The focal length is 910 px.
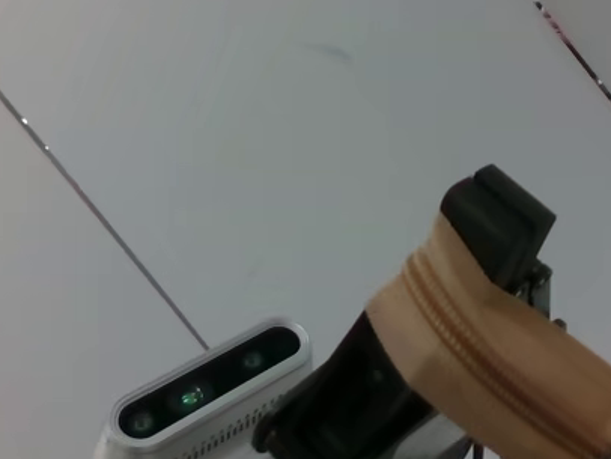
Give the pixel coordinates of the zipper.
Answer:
(483, 366)

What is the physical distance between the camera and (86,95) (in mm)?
769

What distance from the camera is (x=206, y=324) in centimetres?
76.9

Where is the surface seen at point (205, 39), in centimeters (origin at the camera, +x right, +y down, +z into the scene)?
(-8.5, -16.2, 78.0)

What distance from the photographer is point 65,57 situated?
76.9 centimetres

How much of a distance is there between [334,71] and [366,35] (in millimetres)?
43

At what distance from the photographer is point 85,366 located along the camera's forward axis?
0.757 meters

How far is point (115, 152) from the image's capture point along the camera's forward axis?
76.8cm

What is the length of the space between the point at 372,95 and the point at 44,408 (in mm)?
375

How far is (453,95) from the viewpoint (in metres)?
0.796

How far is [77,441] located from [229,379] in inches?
15.99

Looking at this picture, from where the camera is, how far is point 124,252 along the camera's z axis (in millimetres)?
766

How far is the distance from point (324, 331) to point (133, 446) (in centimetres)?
41.8

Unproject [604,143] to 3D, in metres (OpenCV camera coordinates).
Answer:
(0.268, -0.077, 0.806)

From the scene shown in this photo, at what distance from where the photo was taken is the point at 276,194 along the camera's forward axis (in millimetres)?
777
